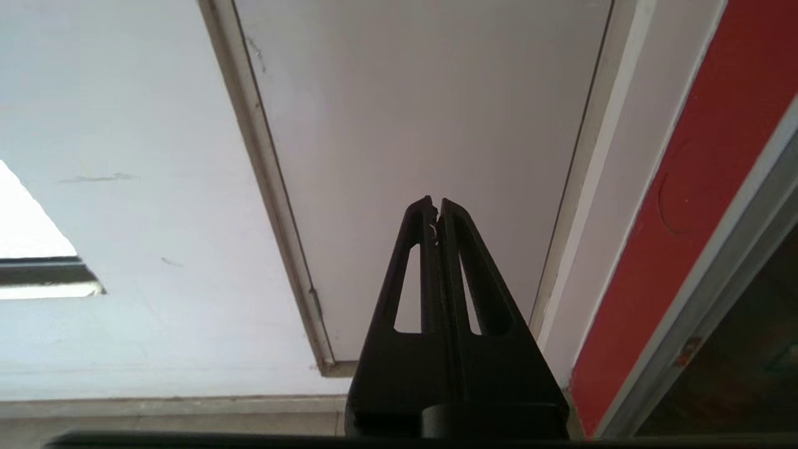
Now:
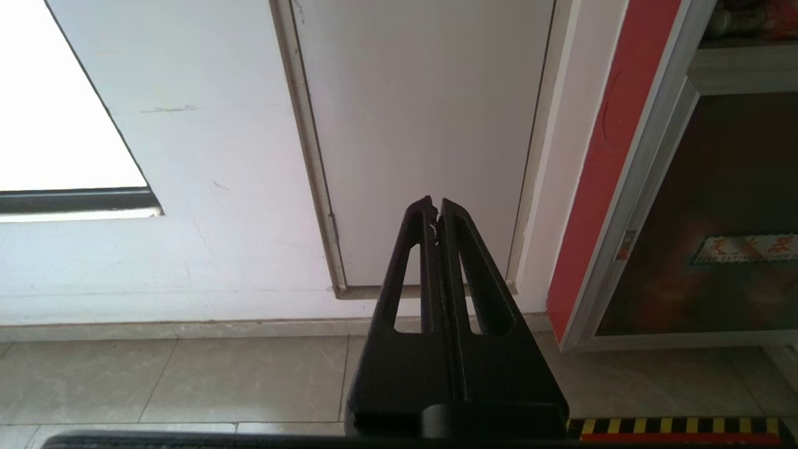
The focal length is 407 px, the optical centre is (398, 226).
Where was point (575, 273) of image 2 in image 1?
[612, 368]
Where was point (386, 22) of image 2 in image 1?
[374, 71]
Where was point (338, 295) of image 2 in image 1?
[323, 373]
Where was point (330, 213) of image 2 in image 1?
[311, 289]
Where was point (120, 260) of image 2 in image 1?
[60, 339]
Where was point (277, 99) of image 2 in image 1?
[234, 166]
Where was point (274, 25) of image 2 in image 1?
[222, 78]
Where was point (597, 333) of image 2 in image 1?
[639, 432]
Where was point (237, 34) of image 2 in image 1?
[174, 89]
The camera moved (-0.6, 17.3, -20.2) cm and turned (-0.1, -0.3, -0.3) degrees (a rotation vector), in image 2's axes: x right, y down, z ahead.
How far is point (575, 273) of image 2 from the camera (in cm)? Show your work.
Match in image 1: (612, 368)
Lens distortion: small
With the camera's turn undone = (612, 368) rotated by (0.1, 0.3, 0.3) degrees = (614, 369)
Disparity in y = 369 − 273 = 96 px
Pixels from centre = 369 − 226 = 143 px
Depth = (focal length × move down − pixels from centre × move ahead) ÷ disparity = (407 × 17.3 − 143 × (-20.2)) ÷ 96 = (7041.1 − (-2888.6)) ÷ 96 = 9929.7 ÷ 96 = 103.4 cm
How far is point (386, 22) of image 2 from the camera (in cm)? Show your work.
Match in image 1: (374, 71)
Lens distortion: small
With the camera's turn undone = (374, 71) rotated by (0.1, 0.3, 0.3) degrees = (377, 70)
Disparity in y = 70 − 22 = 48 px
Pixels from centre = 70 − 226 = -156 px
Depth = (focal length × move down − pixels from centre × move ahead) ÷ disparity = (407 × 17.3 − (-156) × (-20.2)) ÷ 48 = (7041.1 − 3151.2) ÷ 48 = 3889.9 ÷ 48 = 81.0 cm
